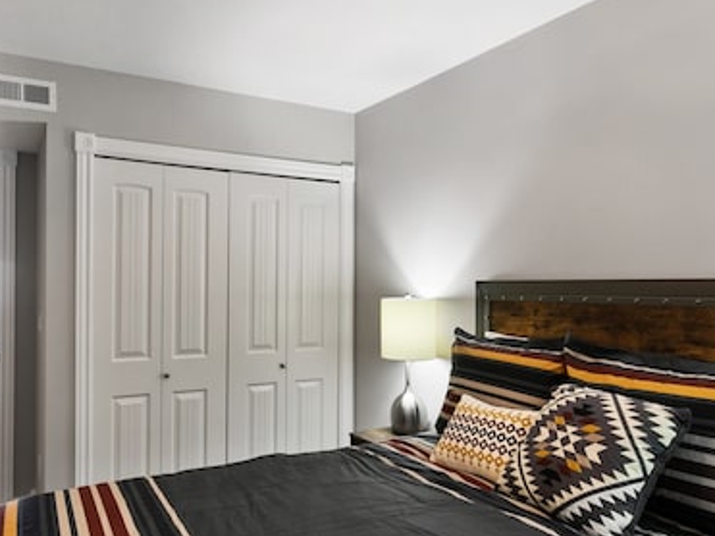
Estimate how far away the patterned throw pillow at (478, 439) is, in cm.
194.0
